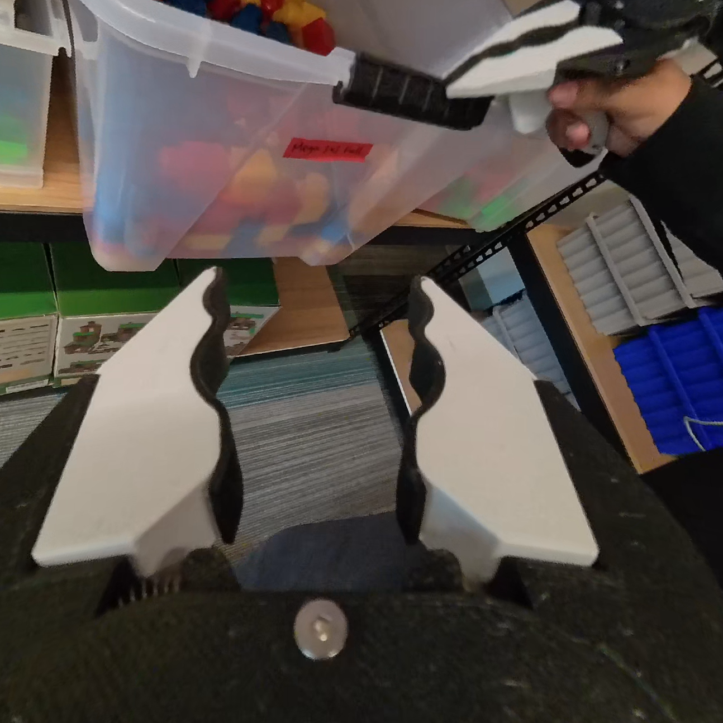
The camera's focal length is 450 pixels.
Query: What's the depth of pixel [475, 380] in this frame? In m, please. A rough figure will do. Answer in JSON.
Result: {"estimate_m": 0.09}
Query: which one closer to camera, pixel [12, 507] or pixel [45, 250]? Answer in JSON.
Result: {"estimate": "pixel [12, 507]"}
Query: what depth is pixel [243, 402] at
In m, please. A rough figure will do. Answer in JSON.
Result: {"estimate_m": 1.24}
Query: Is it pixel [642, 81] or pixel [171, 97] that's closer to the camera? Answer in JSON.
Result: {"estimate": "pixel [171, 97]"}
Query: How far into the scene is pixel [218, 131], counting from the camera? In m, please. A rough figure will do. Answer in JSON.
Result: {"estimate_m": 0.29}
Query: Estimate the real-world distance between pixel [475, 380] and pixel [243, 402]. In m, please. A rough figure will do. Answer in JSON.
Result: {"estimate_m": 1.20}
